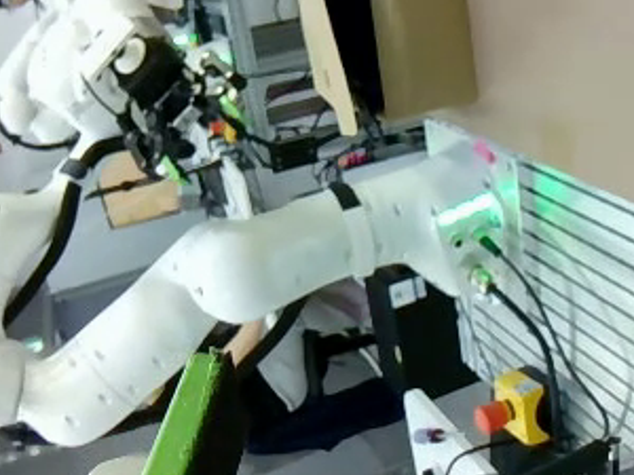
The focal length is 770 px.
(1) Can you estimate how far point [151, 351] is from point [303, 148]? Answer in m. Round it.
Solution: 1.91 meters
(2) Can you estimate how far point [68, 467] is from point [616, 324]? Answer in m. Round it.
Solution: 4.14 meters
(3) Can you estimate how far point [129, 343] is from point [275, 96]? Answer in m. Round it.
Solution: 2.06 meters
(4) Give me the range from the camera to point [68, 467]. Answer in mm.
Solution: 4285 millimeters
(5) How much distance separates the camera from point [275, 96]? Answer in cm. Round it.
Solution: 282 centimeters
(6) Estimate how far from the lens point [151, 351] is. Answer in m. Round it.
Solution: 0.87 meters
